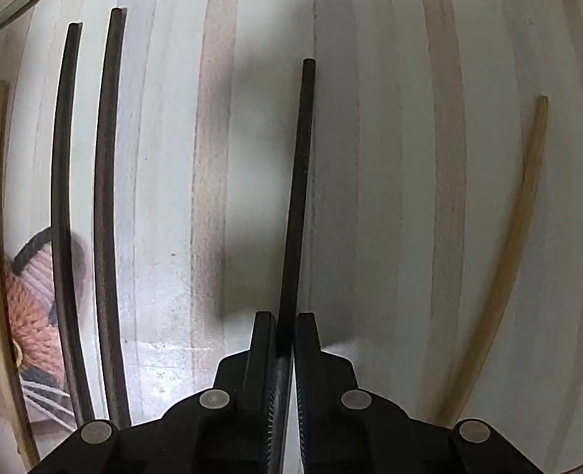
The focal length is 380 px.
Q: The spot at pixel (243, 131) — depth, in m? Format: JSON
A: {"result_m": 0.131}
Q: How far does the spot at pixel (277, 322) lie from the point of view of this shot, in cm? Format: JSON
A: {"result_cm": 13.4}
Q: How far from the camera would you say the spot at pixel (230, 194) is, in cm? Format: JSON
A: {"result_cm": 13.2}
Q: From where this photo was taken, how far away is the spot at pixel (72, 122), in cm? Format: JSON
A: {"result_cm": 12.7}
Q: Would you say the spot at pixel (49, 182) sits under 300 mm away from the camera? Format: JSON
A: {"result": true}
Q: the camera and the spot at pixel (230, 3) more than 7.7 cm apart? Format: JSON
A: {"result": true}
